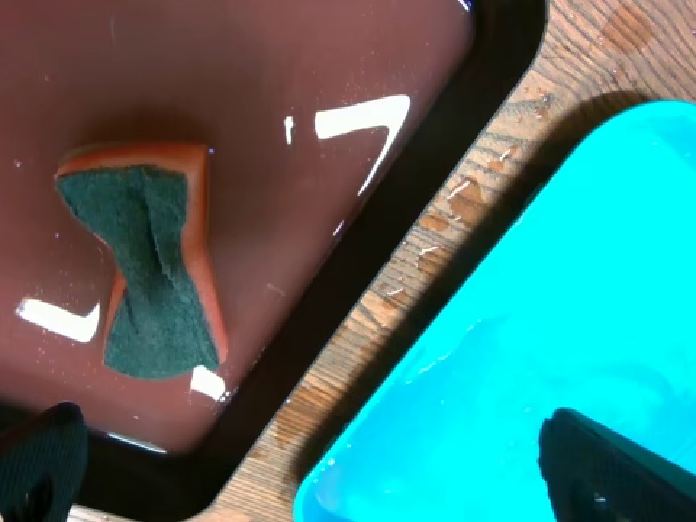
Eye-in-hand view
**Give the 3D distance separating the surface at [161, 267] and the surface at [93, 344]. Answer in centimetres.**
6.9

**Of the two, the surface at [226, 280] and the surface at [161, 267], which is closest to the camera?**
surface at [161, 267]

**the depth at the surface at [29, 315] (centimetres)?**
19.5

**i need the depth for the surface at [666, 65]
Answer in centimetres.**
21.8

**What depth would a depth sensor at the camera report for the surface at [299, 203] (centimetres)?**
20.2

